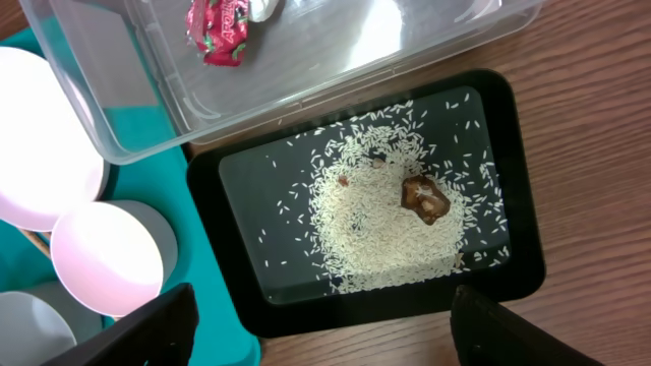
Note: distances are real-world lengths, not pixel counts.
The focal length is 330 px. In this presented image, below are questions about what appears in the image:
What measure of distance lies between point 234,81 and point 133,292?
246 mm

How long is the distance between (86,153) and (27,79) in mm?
92

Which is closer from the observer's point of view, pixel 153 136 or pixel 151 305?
pixel 151 305

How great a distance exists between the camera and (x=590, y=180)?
0.901ft

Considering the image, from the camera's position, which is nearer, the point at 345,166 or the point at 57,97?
the point at 345,166

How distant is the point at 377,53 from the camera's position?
0.913 feet

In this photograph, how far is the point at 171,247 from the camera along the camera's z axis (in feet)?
1.088

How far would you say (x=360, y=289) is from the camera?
0.330m

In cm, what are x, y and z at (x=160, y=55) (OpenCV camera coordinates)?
(-15.1, -11.8, 30.6)

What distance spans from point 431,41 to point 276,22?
0.133 metres

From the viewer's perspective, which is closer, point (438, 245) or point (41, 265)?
point (438, 245)

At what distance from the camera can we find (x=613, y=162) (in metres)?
0.269

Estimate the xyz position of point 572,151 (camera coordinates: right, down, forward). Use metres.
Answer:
(0.208, -0.025, 0.272)

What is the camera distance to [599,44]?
25.1 cm

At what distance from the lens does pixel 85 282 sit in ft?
1.106

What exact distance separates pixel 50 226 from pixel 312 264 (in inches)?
11.34

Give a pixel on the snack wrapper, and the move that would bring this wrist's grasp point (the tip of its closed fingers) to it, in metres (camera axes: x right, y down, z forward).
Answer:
[216, 28], offset (-0.079, -0.149, 0.149)

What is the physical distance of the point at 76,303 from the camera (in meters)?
0.372
